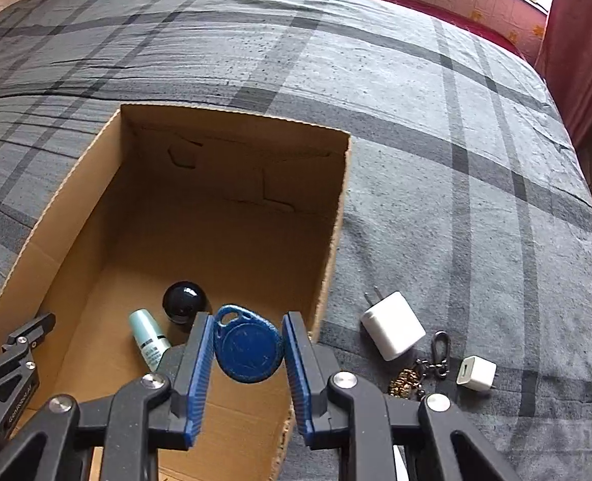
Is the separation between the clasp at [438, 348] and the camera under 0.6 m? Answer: yes
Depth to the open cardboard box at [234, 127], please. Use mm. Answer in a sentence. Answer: From where the picture was taken, the open cardboard box at [234, 127] is about 249 mm away.
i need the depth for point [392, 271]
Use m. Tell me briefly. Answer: Point [392, 271] sits 0.31 m from the camera.
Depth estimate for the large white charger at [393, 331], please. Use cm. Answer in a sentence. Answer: The range from the camera to the large white charger at [393, 331] is 26 cm.
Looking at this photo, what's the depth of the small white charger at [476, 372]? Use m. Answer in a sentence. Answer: The camera is separated from the small white charger at [476, 372] by 0.24 m.
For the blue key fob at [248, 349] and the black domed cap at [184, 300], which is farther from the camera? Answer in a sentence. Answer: Of the blue key fob at [248, 349] and the black domed cap at [184, 300], the more distant from the viewpoint is the black domed cap.
